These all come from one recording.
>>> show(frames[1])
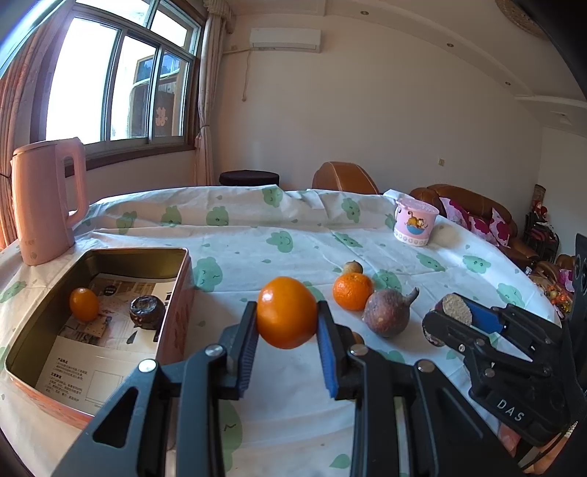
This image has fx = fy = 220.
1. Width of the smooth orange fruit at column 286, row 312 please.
About 30 millimeters, judging by the image.
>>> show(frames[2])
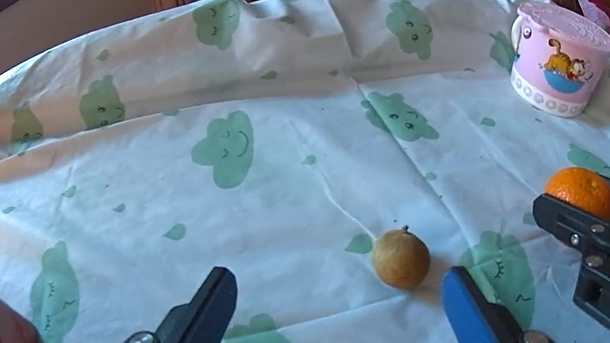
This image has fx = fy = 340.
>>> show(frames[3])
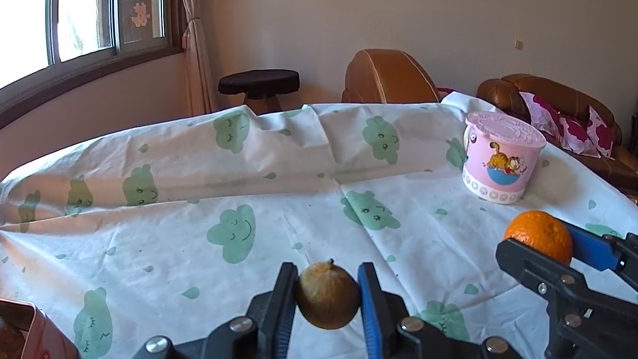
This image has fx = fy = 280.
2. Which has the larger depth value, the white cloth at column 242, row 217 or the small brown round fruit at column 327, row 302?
The white cloth lies farther out.
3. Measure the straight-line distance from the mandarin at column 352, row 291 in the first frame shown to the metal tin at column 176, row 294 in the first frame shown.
Roughly 169 millimeters.
